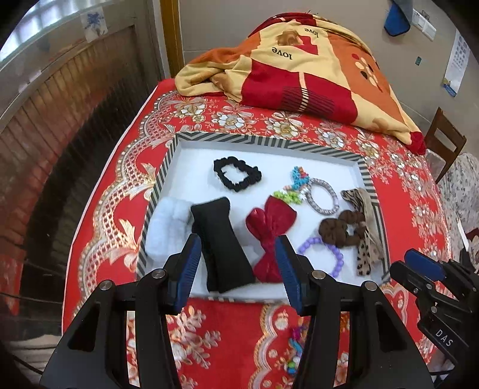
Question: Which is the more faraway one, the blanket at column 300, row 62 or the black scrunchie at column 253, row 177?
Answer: The blanket, I'd say.

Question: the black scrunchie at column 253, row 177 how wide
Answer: 6.5 centimeters, roughly.

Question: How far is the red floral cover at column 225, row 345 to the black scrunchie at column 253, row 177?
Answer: Roughly 23.3 centimeters.

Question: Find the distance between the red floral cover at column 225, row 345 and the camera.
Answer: It's about 16.9 centimeters away.

